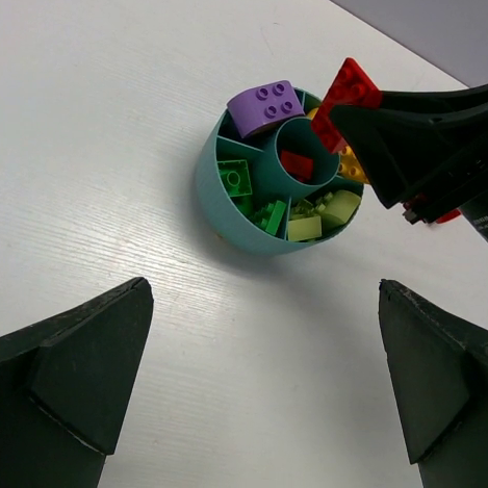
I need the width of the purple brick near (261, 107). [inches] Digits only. 1.3
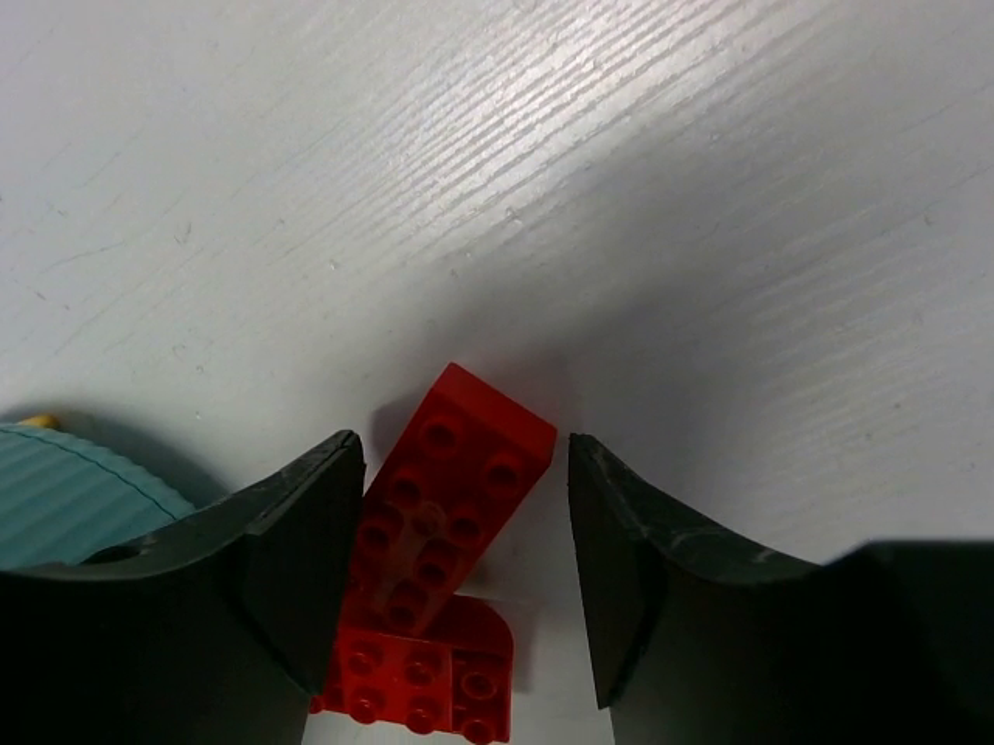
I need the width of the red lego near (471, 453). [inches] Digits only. 1.2
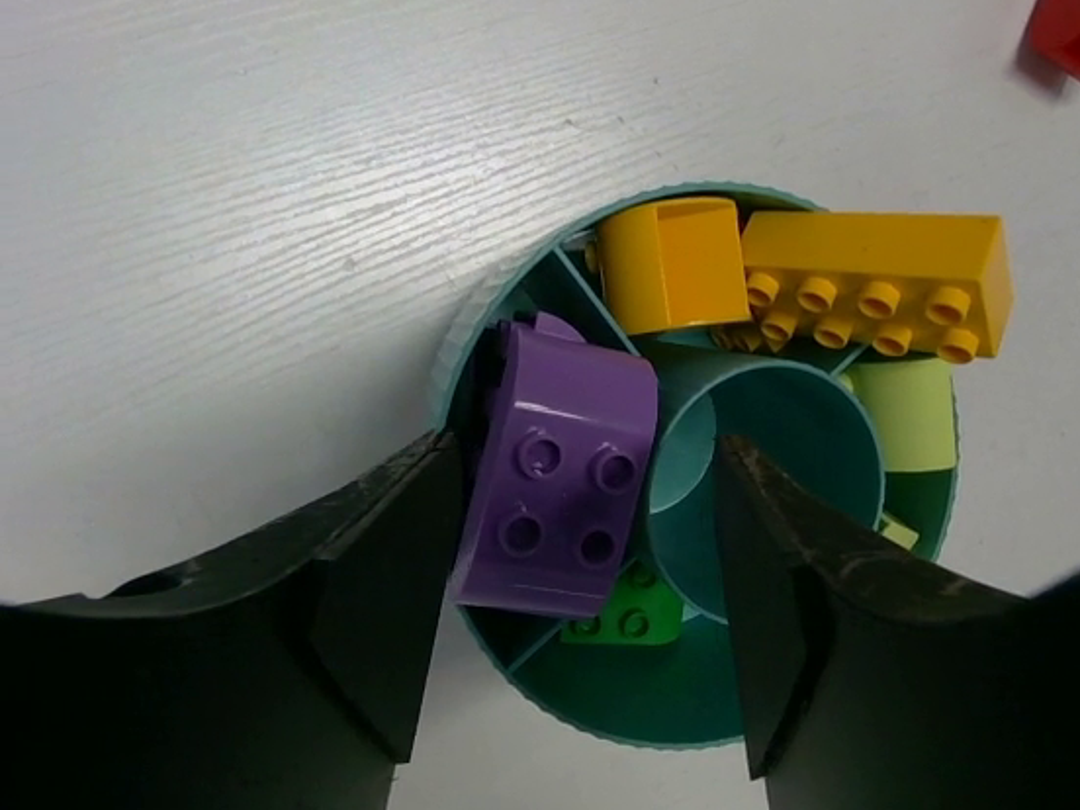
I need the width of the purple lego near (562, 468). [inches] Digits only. 1.3
